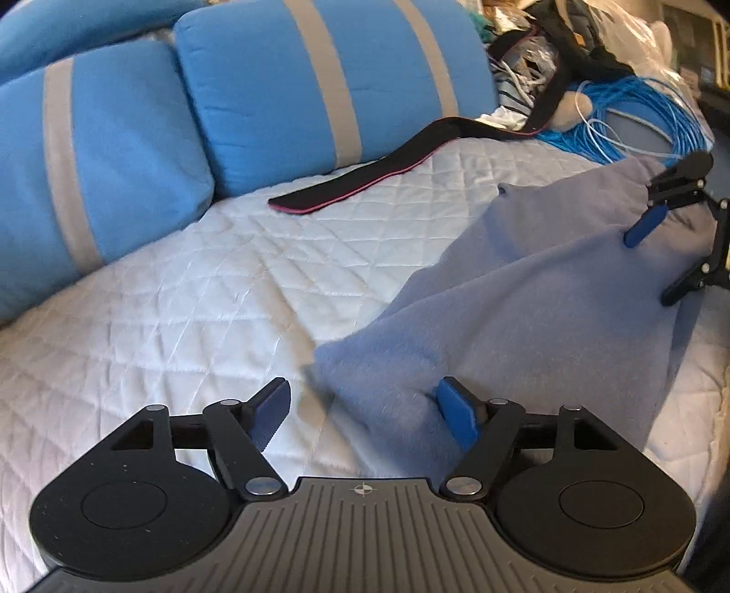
The distance between the lens and pixel x=597, y=113 is 49 centimetres.
The distance between the lens and pixel x=577, y=371 is 14 centimetres.
The distance between the lens and pixel x=535, y=95 is 54 centimetres.
The distance between the lens and pixel x=229, y=310 is 23 centimetres.
The distance between the lens and pixel x=134, y=208 is 33 centimetres.
The distance between the lens and pixel x=406, y=231 is 33 centimetres.
